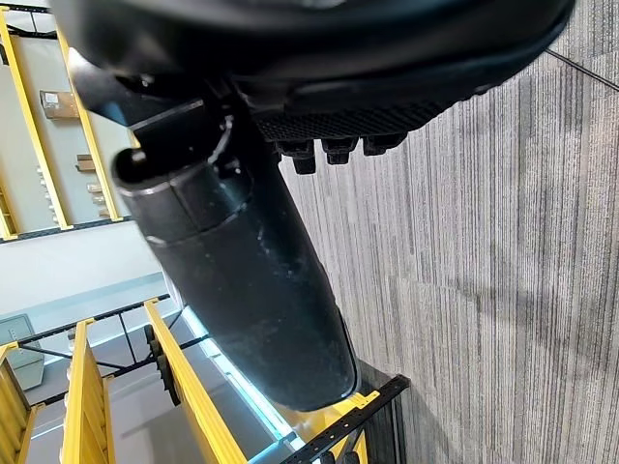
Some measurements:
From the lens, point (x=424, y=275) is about 84.8 centimeters away.
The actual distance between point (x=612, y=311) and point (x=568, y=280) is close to 8.3 centimeters.
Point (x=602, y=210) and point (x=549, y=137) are 15.6 centimeters apart.
